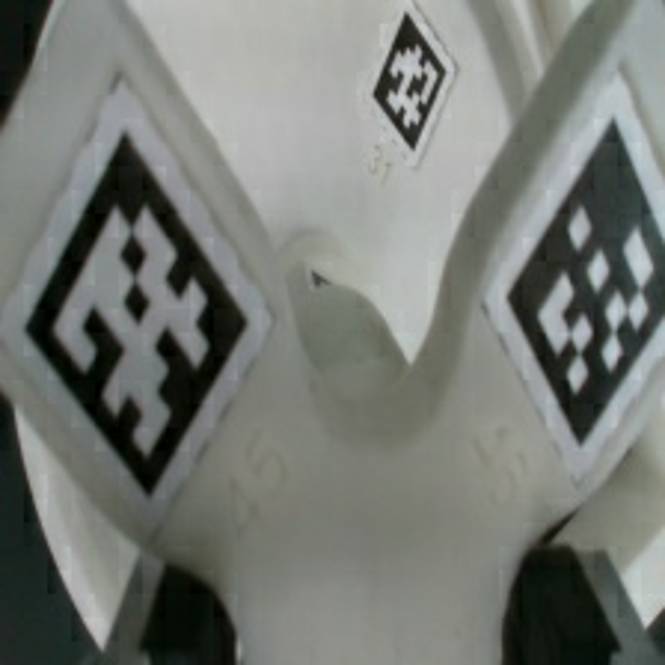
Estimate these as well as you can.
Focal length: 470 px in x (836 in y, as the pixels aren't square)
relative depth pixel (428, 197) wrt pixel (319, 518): 11.2 cm
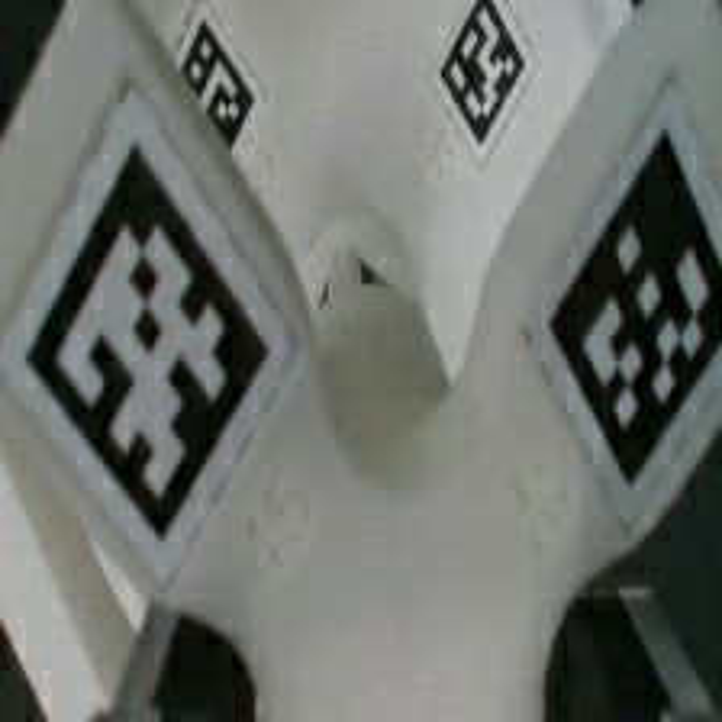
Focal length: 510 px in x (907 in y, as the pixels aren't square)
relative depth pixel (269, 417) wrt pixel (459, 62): -10.6 cm
